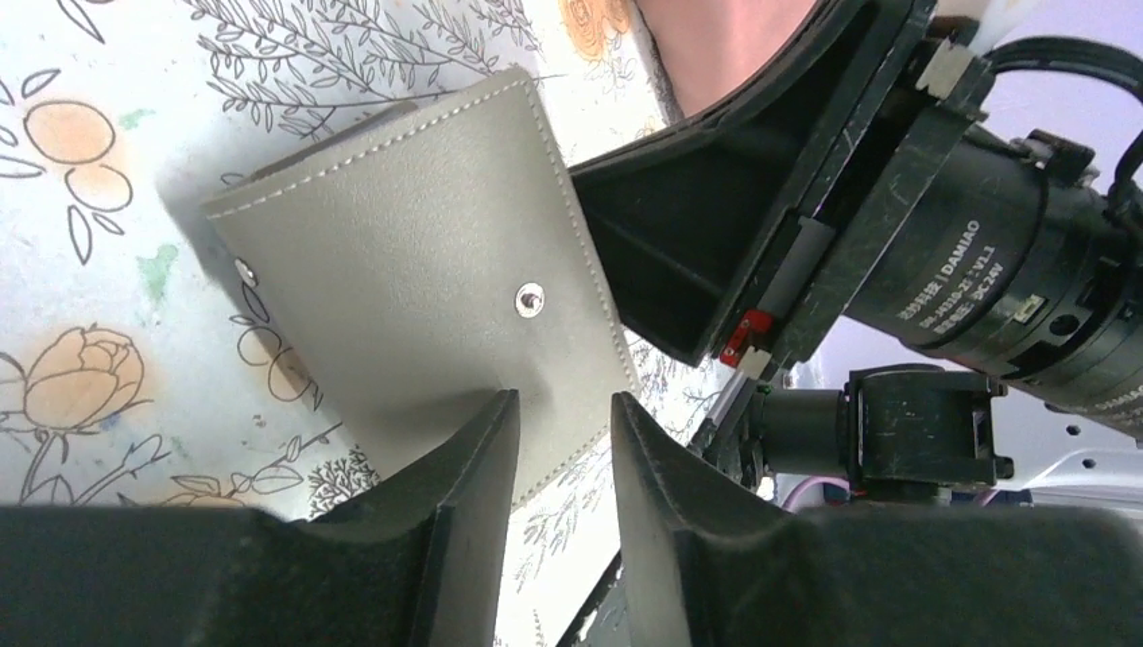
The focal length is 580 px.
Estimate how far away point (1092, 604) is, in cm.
3.1
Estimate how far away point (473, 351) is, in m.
0.138
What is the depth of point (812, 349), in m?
0.151
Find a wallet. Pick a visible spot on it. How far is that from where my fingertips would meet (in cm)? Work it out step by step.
Where the fingertips would meet: pixel (565, 403), depth ~ 14.9 cm
Wallet: pixel (406, 235), depth ~ 12.1 cm
Forward = object depth - fingertip depth = 12.1 - 14.9 = -2.8 cm
Right of the fingertips ~ -3.3 cm
Down from the fingertips ~ -3.9 cm
Straight-line distance = sqrt(forward**2 + right**2 + down**2) = sqrt((-2.8)**2 + (-3.3)**2 + (-3.9)**2) = 5.8 cm
